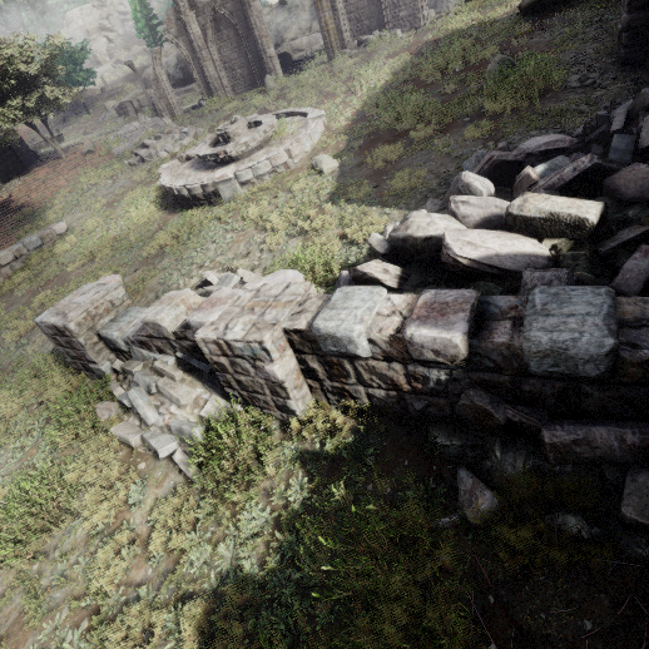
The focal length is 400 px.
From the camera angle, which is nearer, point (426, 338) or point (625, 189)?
point (426, 338)

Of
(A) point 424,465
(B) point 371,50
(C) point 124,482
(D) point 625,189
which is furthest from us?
(B) point 371,50

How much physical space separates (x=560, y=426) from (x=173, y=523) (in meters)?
4.73

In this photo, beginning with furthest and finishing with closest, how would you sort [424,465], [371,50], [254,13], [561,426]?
[254,13], [371,50], [424,465], [561,426]

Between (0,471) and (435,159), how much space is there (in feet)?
35.8

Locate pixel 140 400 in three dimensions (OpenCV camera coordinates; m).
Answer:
(-3.02, 1.23, 6.59)

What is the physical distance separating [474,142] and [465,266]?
17.8ft

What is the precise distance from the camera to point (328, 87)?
16.7m

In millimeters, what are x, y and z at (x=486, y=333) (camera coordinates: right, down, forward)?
(1555, 79, 3909)

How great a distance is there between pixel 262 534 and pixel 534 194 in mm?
5464

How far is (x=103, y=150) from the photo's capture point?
919 inches

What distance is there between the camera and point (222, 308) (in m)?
5.77

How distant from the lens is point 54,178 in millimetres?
23697

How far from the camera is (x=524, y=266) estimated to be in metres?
4.89

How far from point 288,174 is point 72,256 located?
8.57m

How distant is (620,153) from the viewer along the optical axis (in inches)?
249

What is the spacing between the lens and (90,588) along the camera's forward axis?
5171 millimetres

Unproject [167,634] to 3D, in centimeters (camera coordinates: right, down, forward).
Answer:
(-173, 339, 457)

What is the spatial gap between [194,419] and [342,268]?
12.5 feet

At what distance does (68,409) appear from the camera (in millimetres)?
7303

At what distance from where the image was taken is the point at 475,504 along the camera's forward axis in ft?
13.6

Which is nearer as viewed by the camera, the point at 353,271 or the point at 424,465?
the point at 424,465

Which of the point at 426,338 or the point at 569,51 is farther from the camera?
the point at 569,51
